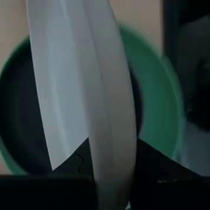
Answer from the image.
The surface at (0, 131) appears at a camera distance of 27.2 centimeters.
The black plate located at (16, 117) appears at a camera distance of 27.7 centimeters.
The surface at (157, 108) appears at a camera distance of 23.6 centimeters.
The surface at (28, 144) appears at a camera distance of 27.5 centimeters.
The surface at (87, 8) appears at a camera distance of 6.1 centimeters.
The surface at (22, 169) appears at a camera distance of 26.6 centimeters.
